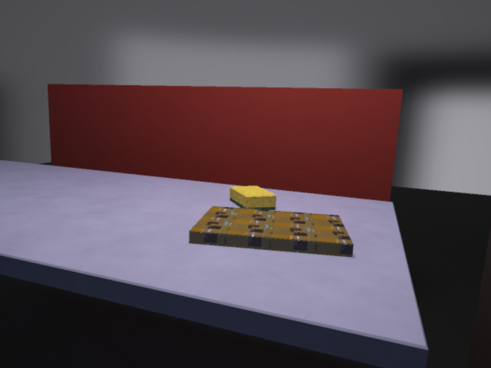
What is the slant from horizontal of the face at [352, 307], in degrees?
about 0 deg

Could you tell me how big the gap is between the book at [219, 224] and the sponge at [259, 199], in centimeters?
about 5.1 cm

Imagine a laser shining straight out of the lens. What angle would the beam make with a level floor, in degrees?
about 10 deg

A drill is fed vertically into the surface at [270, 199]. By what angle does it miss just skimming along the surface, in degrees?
about 2 deg

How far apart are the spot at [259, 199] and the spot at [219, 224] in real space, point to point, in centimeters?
about 18.5 cm

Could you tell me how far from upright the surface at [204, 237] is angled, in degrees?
about 1 deg

